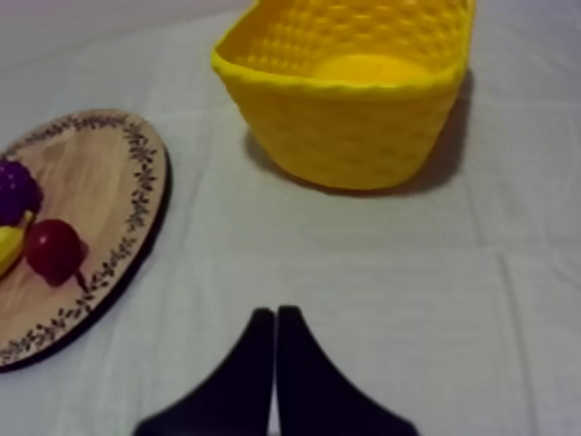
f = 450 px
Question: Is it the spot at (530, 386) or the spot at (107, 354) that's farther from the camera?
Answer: The spot at (107, 354).

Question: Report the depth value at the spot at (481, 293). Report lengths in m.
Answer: 0.266m.

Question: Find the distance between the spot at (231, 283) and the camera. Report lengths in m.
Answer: 0.301m.

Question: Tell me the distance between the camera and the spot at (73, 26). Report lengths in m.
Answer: 0.577m.

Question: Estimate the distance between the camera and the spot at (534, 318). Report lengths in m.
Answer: 0.248m.

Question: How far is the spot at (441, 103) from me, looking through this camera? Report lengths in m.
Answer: 0.263m.

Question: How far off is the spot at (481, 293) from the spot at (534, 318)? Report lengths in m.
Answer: 0.038m.

